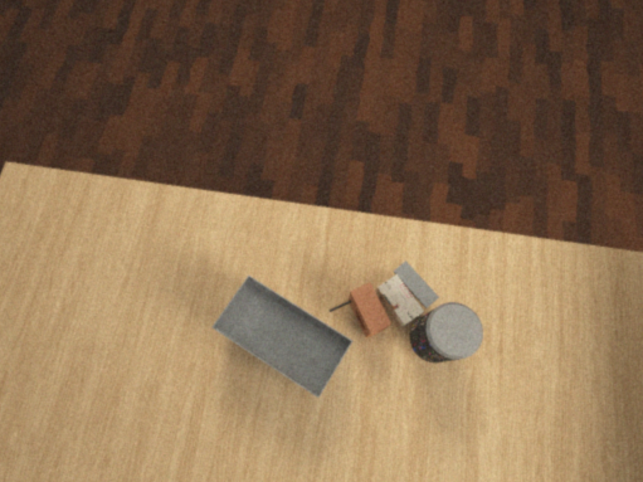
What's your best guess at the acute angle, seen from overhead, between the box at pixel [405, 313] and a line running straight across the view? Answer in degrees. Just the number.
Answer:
56
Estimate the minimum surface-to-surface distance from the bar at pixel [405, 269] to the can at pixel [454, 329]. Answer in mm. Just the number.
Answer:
11
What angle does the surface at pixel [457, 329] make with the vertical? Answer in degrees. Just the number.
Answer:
90
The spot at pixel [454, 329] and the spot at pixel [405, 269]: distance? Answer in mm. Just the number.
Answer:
156
